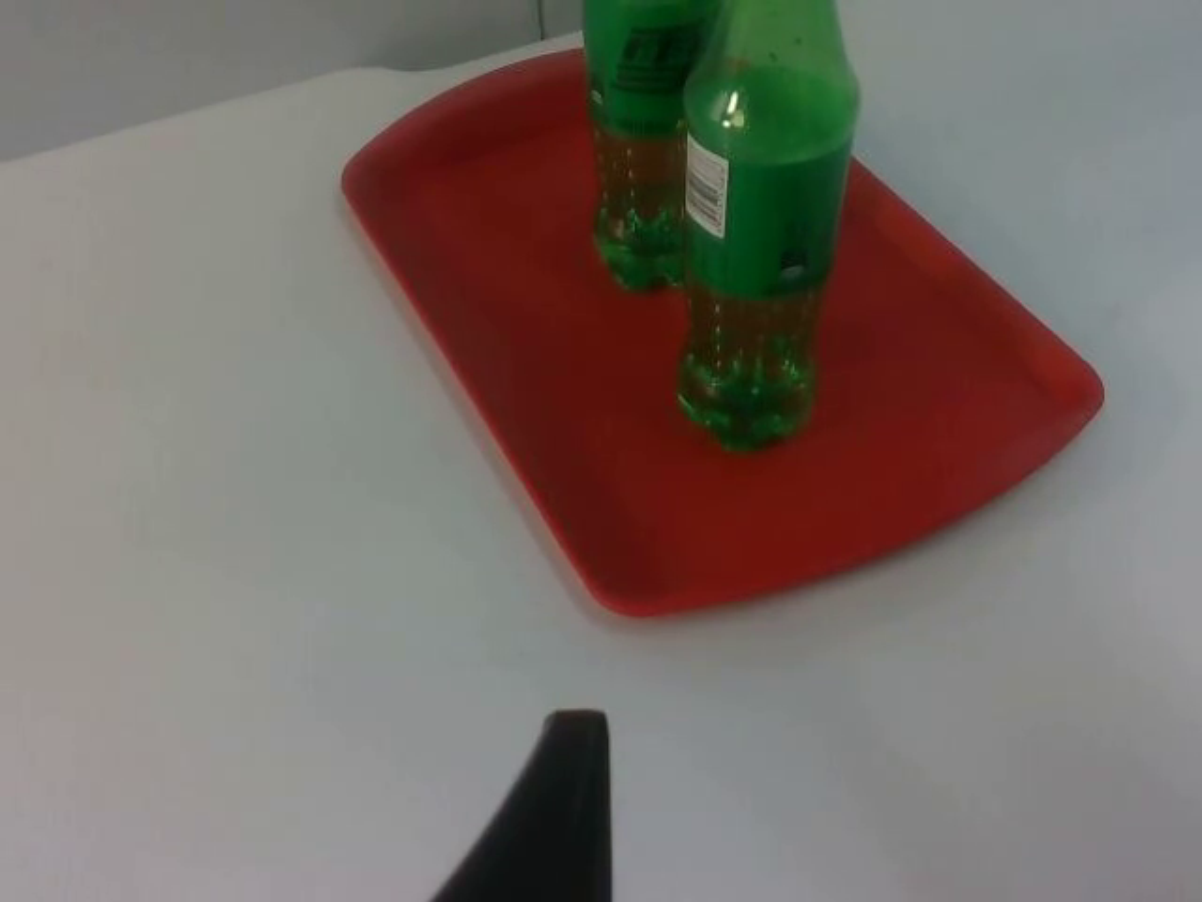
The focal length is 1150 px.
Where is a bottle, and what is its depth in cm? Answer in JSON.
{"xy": [774, 89], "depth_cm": 39.3}
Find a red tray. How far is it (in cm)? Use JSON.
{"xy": [949, 395], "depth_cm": 53.3}
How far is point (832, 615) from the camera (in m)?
0.46
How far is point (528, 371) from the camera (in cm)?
54.9
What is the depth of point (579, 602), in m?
0.47
